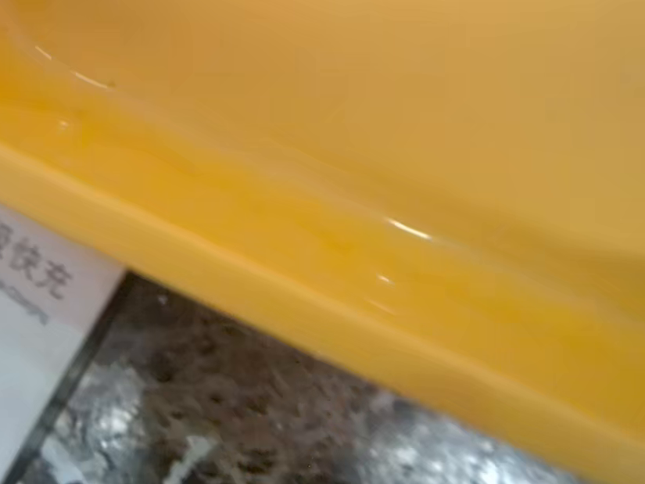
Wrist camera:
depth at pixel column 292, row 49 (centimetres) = 11.0
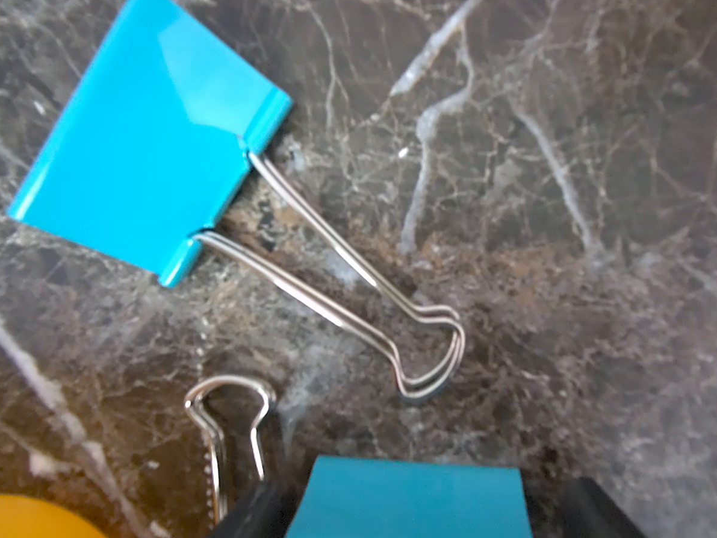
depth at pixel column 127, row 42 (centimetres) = 8.4
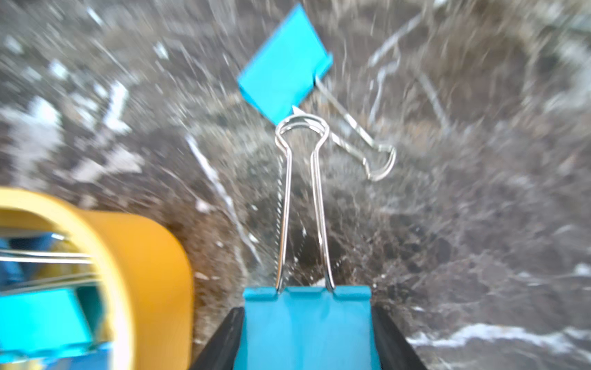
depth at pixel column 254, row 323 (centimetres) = 9.1
